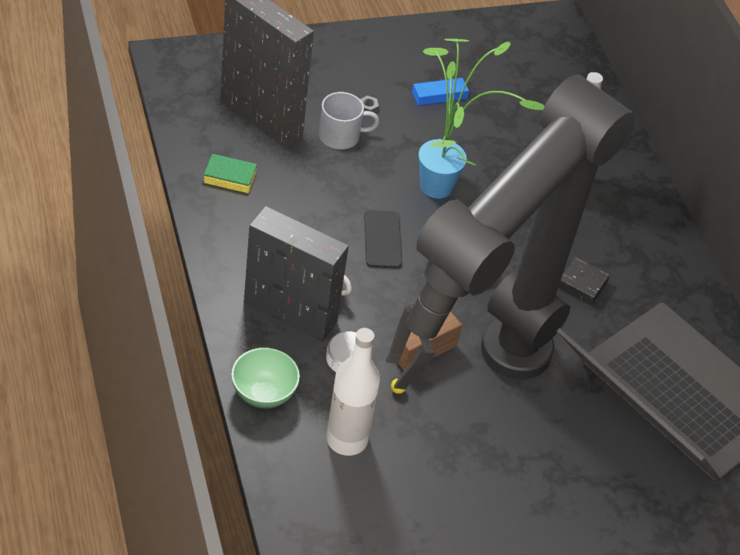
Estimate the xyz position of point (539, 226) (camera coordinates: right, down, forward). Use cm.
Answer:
(29.2, -8.8, 264.6)

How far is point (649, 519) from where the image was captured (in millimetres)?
2735

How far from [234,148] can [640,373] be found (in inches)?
37.79

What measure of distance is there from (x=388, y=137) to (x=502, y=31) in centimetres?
46.1

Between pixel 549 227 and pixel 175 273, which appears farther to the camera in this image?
pixel 175 273

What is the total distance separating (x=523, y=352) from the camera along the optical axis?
2885 millimetres

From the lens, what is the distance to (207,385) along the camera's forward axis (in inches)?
153.64

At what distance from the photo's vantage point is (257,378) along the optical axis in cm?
283.4

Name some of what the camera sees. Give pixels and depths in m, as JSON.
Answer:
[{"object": "mug", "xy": [343, 120], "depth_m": 3.187}]

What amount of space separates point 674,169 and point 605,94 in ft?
2.818

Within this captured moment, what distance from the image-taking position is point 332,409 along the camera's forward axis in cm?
268.9

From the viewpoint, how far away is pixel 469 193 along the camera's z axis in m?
3.206

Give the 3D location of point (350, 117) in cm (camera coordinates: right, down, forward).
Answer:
(-4.2, -34.1, 328.6)

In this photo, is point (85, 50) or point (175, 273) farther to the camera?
point (175, 273)

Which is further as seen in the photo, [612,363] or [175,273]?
[175,273]

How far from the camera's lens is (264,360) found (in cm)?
283.4

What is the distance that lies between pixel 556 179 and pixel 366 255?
708 mm

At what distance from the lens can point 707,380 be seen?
2.939 metres
